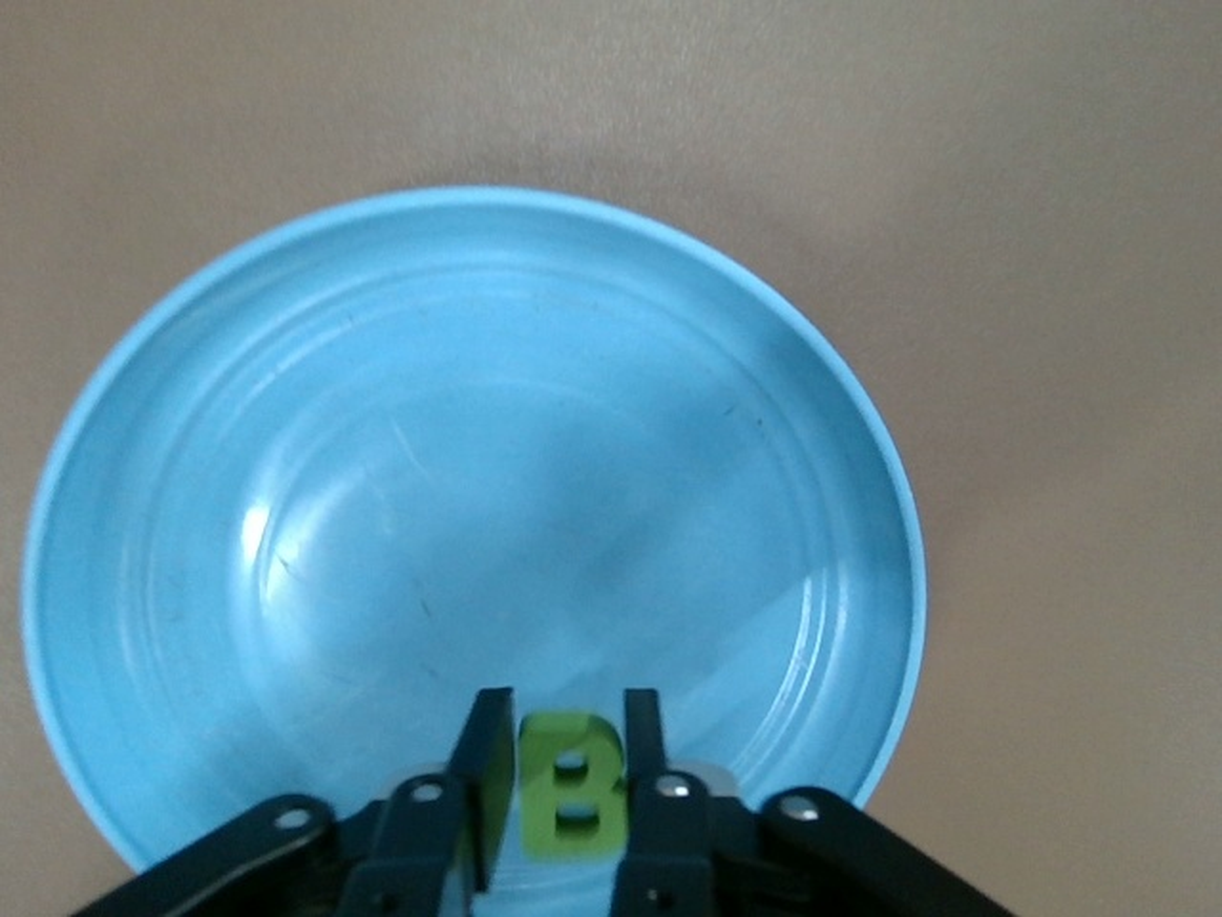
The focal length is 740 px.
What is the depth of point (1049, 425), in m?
0.189
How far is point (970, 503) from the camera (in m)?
0.192
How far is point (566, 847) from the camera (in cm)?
14.7
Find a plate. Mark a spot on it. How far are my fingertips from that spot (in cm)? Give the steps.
Where the fingertips would meet: pixel (566, 730), depth ≈ 16.4 cm
Plate: pixel (468, 480), depth ≈ 17.5 cm
Ahead = object depth - fingertip depth = 17.5 - 16.4 = 1.1 cm
Right of the fingertips ≈ -2.4 cm
Down from the fingertips ≈ -5.5 cm
Straight-line distance = √(ahead² + right² + down²) = √(1.1² + (-2.4)² + (-5.5)²) = 6.1 cm
